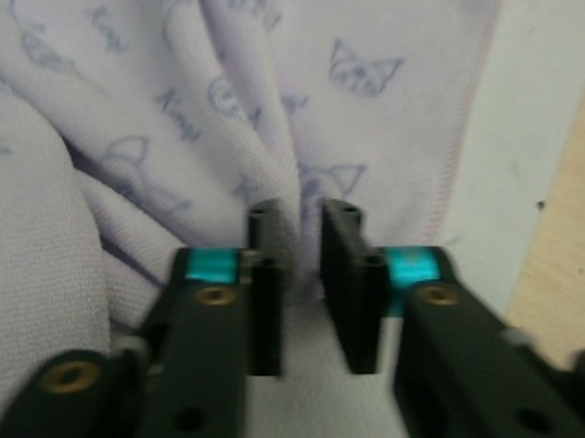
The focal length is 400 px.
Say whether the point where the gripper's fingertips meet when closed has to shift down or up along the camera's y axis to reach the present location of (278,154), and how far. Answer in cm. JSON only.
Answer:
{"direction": "up", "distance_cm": 2.6}

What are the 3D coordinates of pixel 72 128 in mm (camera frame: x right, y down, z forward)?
(-67, -28, 116)

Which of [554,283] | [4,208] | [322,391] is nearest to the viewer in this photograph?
[4,208]

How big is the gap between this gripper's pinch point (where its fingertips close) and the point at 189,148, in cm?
4.3

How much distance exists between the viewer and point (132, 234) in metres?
0.100

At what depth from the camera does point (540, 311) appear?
0.147 meters

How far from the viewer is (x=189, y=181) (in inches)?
4.50

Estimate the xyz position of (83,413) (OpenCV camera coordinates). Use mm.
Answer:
(-26, 24, 47)

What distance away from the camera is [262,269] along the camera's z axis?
0.246 ft

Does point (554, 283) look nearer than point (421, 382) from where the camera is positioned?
No

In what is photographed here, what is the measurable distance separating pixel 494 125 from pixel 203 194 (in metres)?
0.117

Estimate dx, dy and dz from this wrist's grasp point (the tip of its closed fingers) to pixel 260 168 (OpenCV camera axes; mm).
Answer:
(-9, -21, 1)

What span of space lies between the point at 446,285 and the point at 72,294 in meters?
0.076

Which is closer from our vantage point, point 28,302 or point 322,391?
point 28,302

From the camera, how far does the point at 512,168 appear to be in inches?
5.96

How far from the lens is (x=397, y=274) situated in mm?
78

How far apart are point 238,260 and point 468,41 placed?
152 millimetres

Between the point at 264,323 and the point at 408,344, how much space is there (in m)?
0.026

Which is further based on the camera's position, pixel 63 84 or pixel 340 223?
pixel 63 84

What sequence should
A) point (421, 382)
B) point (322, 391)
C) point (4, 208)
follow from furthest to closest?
point (322, 391), point (4, 208), point (421, 382)

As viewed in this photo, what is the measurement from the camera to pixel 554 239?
162 millimetres

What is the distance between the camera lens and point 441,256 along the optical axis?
83 mm

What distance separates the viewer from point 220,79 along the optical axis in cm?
12.7

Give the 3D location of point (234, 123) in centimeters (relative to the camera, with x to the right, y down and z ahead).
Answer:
(-1.7, -2.9, 11.9)

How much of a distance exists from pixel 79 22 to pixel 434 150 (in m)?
0.144

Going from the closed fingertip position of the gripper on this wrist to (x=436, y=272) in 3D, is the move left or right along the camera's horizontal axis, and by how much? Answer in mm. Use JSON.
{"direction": "right", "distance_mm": 29}

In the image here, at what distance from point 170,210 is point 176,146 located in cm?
2.4
